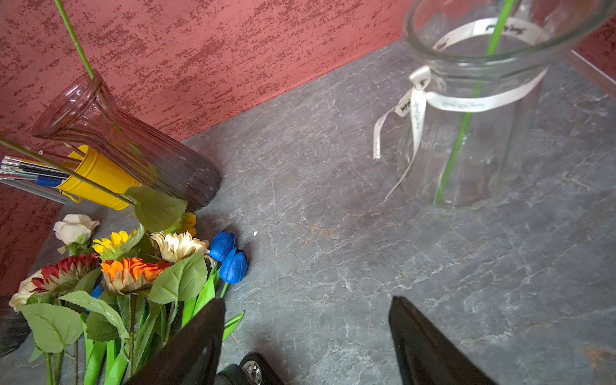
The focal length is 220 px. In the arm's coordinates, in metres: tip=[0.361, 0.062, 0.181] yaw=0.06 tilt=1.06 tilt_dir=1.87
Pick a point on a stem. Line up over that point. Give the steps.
Stem: at (84, 59)
Going straight down, the gripper lands at: (368, 323)
Gap right in the image ~ -0.244 m
Gap up in the image ~ 0.236 m
Image right, in the arm's axes = (cos(yaw), sin(yaw)) = (cos(0.06), sin(0.06)) = (0.998, 0.060)
Image up, in the arm's axes = (-sin(yaw), cos(yaw)) = (-0.060, 0.998)
Move = gap right * image right + gap up * image up = -0.244 * (0.998, 0.060) + 0.236 * (-0.060, 0.998) = (-0.258, 0.221) m
Target = tip + move = (0.361, 0.062) + (-0.258, 0.221) = (0.103, 0.283) m
Distance to move = sqrt((-0.258)**2 + 0.221**2) = 0.340 m
Lined up to begin with (within 0.02 m)? 0.340 >= 0.02, so no
